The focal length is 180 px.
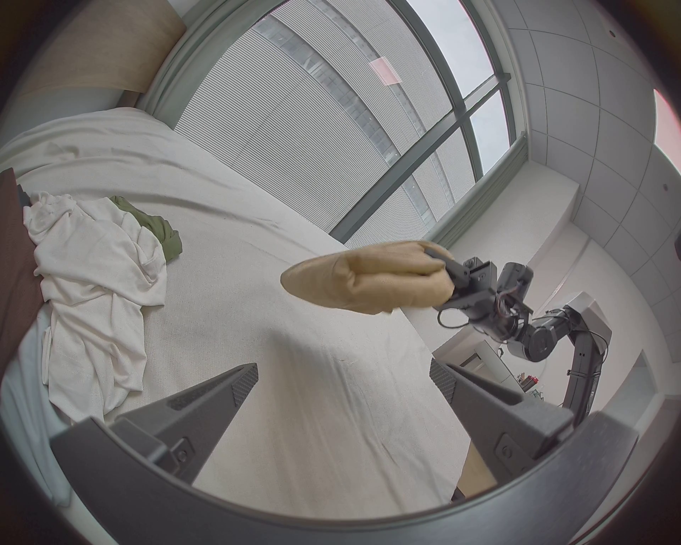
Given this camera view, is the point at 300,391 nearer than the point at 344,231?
Yes

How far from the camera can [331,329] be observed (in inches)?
18.16

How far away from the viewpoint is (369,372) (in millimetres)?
431

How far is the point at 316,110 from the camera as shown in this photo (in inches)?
34.42

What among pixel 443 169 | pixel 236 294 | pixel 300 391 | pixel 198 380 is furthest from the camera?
pixel 443 169

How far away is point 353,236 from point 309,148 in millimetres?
746

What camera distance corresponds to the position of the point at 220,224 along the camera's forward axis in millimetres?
410

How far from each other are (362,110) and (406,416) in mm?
1542

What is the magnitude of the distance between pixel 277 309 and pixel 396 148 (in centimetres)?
146.4

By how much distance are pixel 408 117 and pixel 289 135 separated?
89.9 centimetres

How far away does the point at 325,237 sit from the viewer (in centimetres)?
114.5

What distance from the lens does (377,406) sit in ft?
1.149

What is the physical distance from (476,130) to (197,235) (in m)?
2.242

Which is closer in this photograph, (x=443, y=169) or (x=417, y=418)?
(x=417, y=418)

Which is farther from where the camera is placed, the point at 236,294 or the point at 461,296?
the point at 236,294

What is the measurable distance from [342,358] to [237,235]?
15.93 inches

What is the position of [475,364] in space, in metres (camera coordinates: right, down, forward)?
(1.656, 1.116, 1.777)

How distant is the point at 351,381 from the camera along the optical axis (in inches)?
14.25

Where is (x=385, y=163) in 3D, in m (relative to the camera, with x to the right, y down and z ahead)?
(0.356, -0.853, 1.285)

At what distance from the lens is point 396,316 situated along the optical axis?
1.020 meters

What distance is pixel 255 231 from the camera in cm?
52.2

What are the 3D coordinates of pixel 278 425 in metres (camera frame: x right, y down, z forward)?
(-0.082, 0.206, 0.195)

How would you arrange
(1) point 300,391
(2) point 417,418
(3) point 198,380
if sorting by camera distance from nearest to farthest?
(3) point 198,380 → (1) point 300,391 → (2) point 417,418
